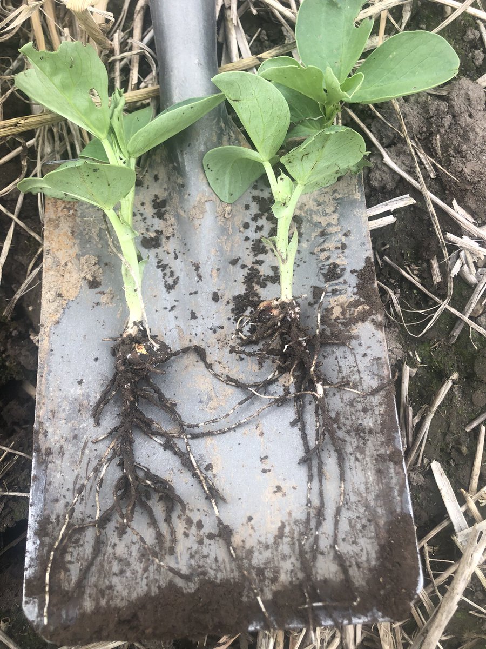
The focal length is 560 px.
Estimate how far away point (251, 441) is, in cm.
29.0
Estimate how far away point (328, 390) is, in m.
0.294
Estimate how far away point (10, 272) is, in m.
0.356
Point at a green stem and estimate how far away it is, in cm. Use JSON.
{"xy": [282, 234], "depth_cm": 29.2}
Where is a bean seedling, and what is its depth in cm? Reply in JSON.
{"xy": [113, 194], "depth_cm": 27.0}
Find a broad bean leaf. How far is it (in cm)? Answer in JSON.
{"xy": [84, 184], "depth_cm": 26.1}
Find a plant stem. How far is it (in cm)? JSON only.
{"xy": [127, 245], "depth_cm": 28.9}
